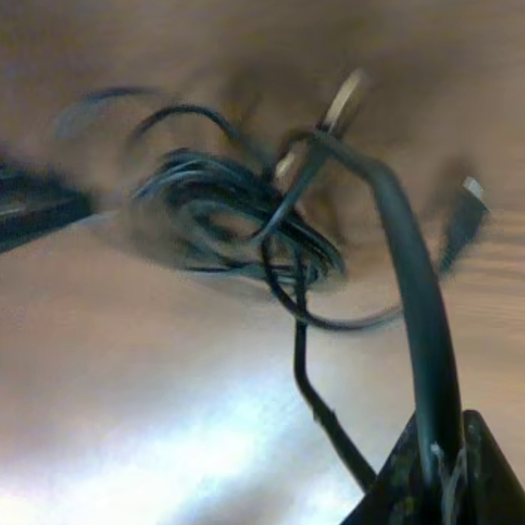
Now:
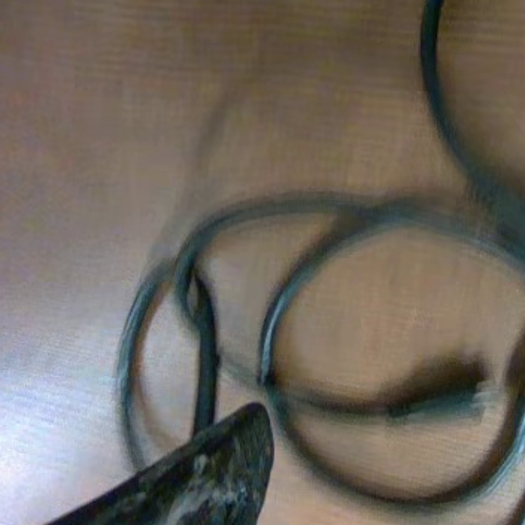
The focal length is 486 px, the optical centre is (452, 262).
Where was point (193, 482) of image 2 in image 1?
on the gripper
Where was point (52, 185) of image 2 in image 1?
[411, 57]
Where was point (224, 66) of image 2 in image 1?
out of view
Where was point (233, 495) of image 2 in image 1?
on the gripper
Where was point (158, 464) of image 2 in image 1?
on the gripper
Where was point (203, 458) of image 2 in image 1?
on the gripper
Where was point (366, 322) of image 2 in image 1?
out of view
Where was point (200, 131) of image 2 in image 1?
out of view
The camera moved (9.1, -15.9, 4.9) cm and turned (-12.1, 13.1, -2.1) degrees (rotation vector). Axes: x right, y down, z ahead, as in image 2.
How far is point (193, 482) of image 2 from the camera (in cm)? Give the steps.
In image 1: it moves with the camera, so can't triangulate
Depth ≈ 6.7 cm
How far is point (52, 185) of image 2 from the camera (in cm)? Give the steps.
In image 1: (411, 57)
Lens distortion: small
With the camera's turn undone = (411, 57) rotated by (12.1, -13.1, 2.1) degrees = (293, -97)
Disparity in y = -97 - 185 = -282 px
Pixels from centre = -97 - 262 = -359 px
Depth = (focal length * move down - pixels from centre * move ahead) / disparity = (486 * (-15.9) - (-359) * 4.9) / (-282) = (-7727.4 - (-1759.1)) / (-282) = -5968.3 / (-282) = 21.2 cm
